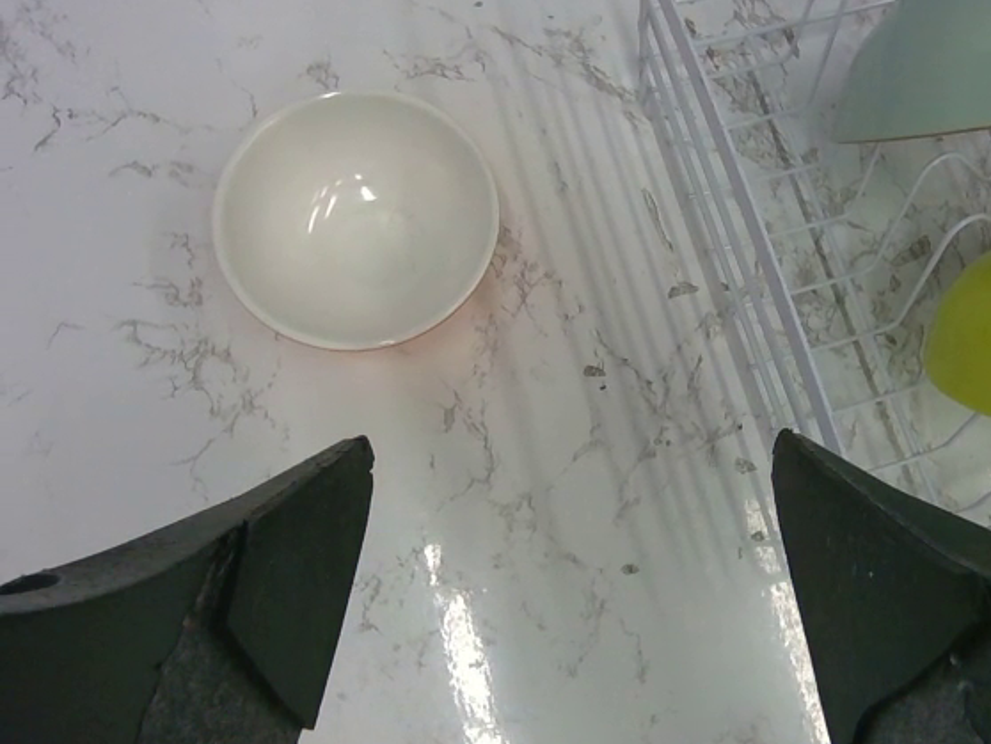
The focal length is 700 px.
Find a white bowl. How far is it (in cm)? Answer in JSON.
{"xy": [357, 219], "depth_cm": 34.1}
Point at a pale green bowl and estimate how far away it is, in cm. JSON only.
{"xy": [988, 41], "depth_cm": 26.0}
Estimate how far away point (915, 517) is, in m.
0.10
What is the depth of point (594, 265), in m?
0.35
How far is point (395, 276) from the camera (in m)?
0.34
